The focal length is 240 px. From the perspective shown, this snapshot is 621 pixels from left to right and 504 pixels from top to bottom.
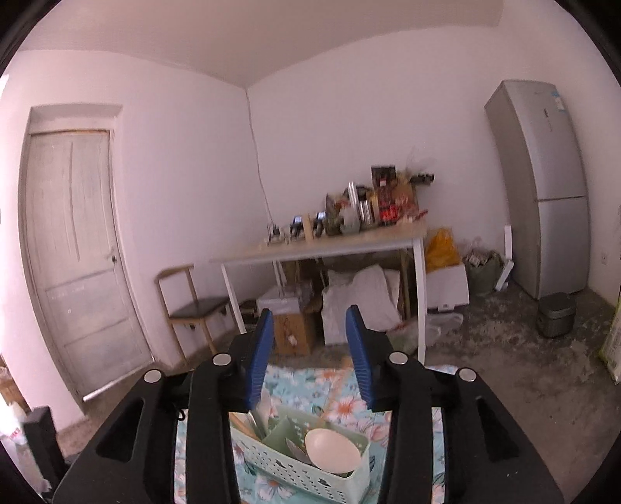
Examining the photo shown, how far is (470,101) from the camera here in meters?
1.459

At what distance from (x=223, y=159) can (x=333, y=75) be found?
149.2 cm

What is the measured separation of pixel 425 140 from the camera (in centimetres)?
176.9

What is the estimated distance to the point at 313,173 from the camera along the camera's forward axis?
2338mm

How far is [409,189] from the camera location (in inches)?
66.17

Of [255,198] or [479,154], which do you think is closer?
[479,154]

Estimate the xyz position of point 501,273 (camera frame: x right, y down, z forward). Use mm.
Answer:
(1605, 141, 1497)

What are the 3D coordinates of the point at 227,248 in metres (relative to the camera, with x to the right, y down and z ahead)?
(-0.743, -0.076, 2.142)

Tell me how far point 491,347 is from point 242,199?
248.1 centimetres

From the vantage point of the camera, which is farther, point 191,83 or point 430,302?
point 191,83

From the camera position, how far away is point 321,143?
2.239m

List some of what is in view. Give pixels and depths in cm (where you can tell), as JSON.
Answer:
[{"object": "door", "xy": [78, 252]}, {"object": "caddy", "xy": [295, 461], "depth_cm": 16.8}, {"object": "rice cooker", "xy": [555, 314]}]

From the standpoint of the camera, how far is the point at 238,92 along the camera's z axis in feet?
7.824

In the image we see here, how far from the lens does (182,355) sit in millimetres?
1467

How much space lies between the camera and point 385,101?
185.2cm

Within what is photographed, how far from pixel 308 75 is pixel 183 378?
115.22 inches

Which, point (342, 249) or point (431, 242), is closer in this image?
point (342, 249)

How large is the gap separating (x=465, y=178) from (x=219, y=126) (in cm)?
245.8
